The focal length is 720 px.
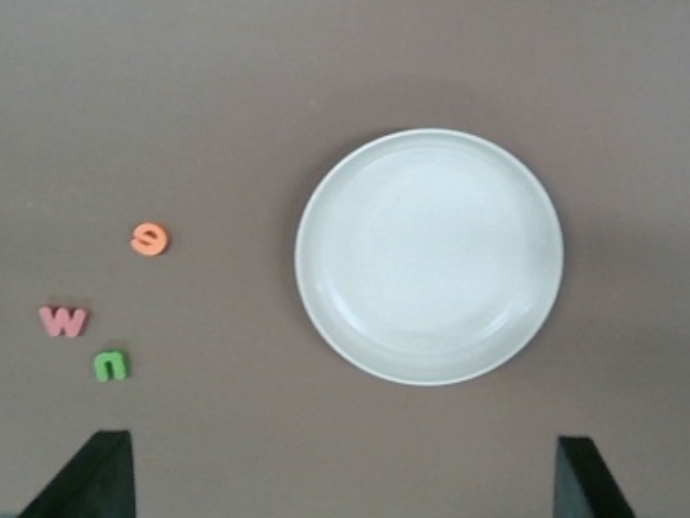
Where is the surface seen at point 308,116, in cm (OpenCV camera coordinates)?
(-2.7, -10.8, 53.5)

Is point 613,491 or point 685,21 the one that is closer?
point 613,491

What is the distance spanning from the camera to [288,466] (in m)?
0.617

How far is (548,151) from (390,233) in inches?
5.30

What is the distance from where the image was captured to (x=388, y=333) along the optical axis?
57.2cm

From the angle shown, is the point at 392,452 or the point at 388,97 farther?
the point at 392,452

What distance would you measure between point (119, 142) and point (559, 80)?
334 mm

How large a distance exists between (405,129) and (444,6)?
0.094m

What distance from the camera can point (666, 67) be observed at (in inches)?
19.85

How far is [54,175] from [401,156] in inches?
10.51

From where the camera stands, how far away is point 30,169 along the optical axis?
56.4 centimetres

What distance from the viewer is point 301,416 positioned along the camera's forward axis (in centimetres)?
60.3

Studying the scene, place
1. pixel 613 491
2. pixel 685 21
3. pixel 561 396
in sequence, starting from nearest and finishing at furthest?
1. pixel 613 491
2. pixel 685 21
3. pixel 561 396

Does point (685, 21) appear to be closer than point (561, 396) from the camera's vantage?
Yes

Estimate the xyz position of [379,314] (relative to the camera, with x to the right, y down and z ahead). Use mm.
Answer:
(28, 43, 569)

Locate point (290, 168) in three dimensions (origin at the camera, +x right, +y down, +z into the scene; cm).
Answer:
(-4.1, -7.0, 54.7)

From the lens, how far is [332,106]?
532 mm

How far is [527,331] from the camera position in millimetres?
548

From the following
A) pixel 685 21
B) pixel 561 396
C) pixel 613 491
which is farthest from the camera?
pixel 561 396

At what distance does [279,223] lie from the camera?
1.837 feet

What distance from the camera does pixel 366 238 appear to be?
0.552 m

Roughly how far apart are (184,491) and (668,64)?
1.697 feet

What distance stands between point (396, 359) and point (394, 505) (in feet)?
0.445
